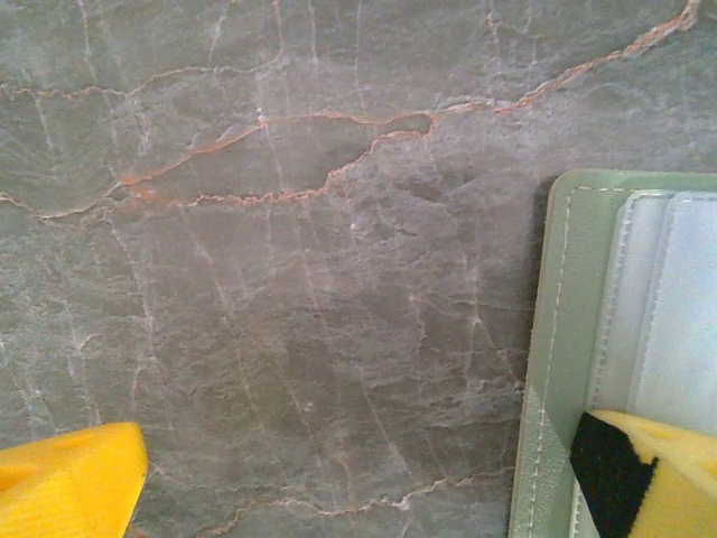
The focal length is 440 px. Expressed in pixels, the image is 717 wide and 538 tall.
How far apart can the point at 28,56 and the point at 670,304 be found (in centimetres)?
15.3

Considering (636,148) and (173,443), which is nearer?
(636,148)

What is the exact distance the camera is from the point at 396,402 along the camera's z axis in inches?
4.00

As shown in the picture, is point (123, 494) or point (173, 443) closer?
point (123, 494)

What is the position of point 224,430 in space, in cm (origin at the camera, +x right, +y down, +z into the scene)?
(-3.2, 4.0, 10.9)

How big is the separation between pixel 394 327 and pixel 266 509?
0.058 m

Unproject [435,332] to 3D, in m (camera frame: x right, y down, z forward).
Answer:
(0.018, 0.014, 0.098)

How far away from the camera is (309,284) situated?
0.101 metres

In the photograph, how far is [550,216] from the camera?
0.301ft

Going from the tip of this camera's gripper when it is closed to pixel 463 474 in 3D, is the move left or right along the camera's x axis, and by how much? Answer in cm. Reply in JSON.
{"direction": "right", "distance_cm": 2.4}

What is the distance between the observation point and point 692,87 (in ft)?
0.279

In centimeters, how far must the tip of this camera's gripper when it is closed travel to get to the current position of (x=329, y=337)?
2.2

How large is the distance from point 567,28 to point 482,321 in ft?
0.203

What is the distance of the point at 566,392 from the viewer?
95mm

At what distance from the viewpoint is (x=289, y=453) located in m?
0.107

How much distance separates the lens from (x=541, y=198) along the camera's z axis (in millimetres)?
92

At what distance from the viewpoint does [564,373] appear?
0.310ft

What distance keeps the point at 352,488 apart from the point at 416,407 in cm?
2.6

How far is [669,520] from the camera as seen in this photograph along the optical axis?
66 millimetres

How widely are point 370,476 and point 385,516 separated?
11 millimetres

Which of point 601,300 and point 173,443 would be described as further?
point 173,443

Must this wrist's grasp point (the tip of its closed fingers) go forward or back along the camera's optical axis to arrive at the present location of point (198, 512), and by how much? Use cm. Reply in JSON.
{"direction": "forward", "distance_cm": 1.9}

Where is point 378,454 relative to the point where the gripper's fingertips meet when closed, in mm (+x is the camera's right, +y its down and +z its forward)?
(5, 9, 10)

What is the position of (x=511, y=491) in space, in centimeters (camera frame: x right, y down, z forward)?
(3.6, 5.1, 10.0)

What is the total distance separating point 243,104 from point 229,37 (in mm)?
15
